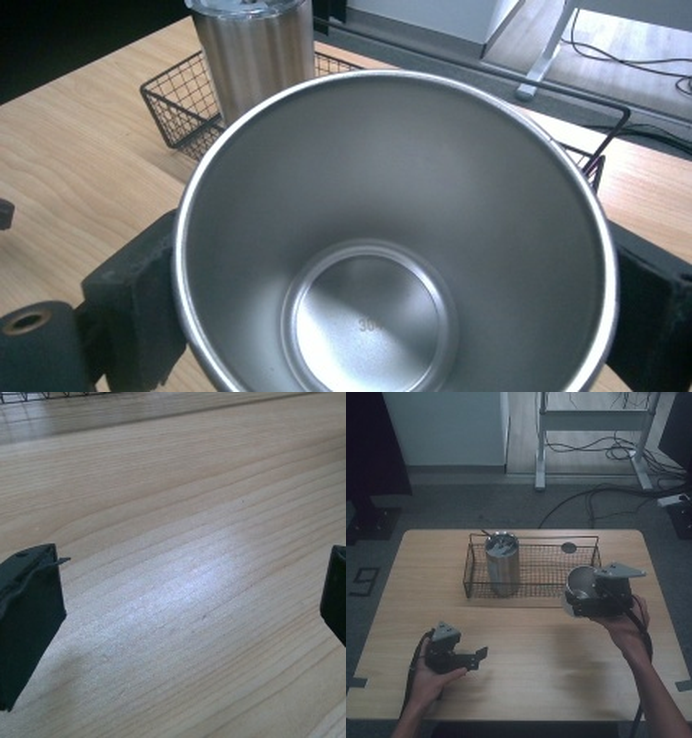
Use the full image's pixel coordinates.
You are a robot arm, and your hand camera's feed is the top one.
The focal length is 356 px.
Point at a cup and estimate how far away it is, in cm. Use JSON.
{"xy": [392, 245], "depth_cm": 11.6}
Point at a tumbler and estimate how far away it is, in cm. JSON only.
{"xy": [251, 49], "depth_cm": 24.6}
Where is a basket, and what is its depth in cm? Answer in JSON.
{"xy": [174, 105], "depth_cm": 30.0}
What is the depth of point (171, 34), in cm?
56.1
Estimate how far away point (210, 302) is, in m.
0.071
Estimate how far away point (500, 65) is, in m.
1.633
